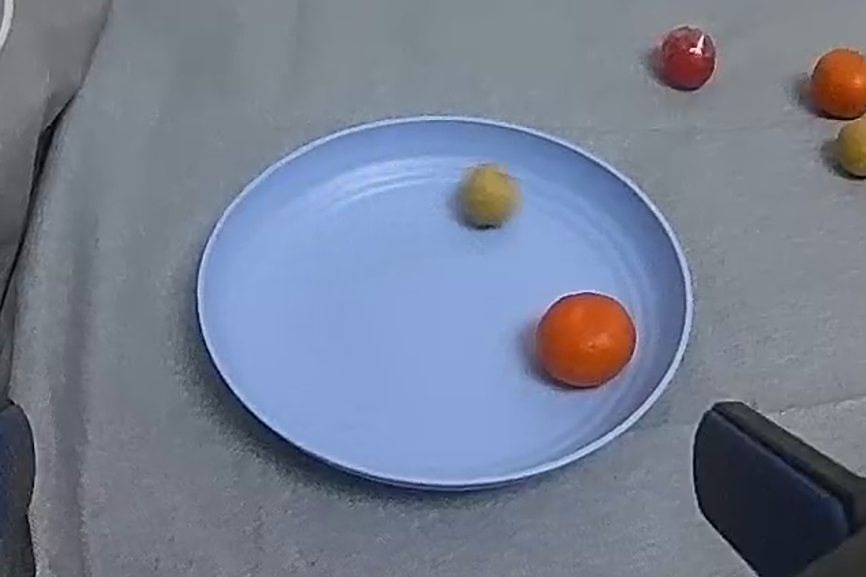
From this view, does the blue plate located at (364, 322) appear wider than 90 millimeters? Format: JSON
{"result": true}
How must the small yellow-green fruit located at (484, 193) translate in the camera frame (left/right, up/down, forward/back) to arrive where the blue plate located at (364, 322) is? Give it in millimetres. Positive means left and up and forward. Format: JSON
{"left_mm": 52, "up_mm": -52, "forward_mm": -27}
